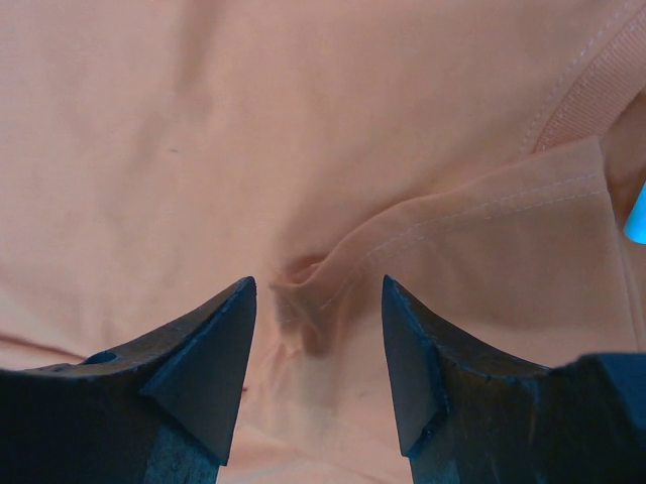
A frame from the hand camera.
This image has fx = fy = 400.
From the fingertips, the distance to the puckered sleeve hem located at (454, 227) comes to 2 inches.
